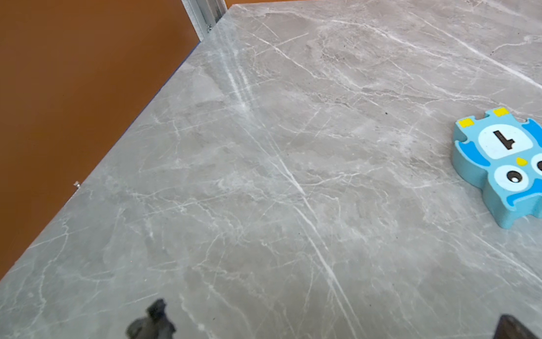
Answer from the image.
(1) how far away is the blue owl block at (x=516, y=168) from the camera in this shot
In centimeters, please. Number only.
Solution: 16.5
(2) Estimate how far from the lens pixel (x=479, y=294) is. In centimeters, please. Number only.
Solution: 15.1
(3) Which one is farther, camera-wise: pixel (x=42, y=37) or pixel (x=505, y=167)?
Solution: pixel (x=42, y=37)
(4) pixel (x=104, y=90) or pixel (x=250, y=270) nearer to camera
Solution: pixel (x=250, y=270)
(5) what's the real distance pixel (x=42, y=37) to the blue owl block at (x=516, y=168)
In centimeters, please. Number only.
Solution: 38.9
